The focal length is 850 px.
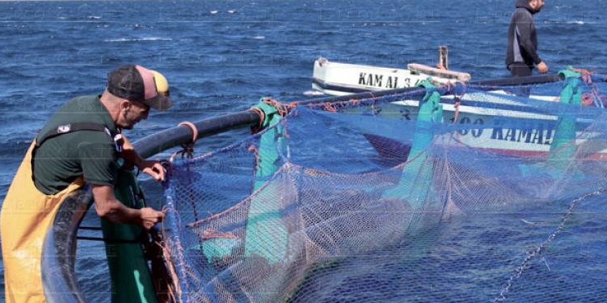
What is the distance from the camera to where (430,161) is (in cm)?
563

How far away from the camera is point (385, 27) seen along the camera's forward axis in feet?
220

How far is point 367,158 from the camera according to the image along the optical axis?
229 inches

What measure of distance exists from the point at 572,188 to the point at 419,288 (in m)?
1.81

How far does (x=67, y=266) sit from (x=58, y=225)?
8.4 inches

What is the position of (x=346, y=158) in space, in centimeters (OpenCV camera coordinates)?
(30, 5, 579)

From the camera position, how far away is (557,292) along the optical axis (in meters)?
5.45

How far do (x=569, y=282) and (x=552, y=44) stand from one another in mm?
41080

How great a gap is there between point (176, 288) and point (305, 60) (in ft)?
98.8

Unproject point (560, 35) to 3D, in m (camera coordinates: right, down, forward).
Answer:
(16.22, -7.33, 53.59)

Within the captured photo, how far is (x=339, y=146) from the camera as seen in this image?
5756 mm

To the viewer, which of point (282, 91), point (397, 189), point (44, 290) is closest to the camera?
point (44, 290)

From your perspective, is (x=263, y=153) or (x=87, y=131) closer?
(x=87, y=131)

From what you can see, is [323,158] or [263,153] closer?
[263,153]

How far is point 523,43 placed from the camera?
905 centimetres

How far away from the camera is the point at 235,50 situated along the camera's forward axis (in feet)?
131

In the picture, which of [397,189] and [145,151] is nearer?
[145,151]

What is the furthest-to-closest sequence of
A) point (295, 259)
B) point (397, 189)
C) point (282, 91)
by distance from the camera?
point (282, 91) → point (397, 189) → point (295, 259)

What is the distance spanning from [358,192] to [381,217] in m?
0.26

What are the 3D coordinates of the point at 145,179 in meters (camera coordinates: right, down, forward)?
(-1.70, 0.30, 9.13)

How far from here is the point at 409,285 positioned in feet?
17.3

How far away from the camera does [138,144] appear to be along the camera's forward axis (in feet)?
13.0

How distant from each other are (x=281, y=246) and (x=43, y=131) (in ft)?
4.90
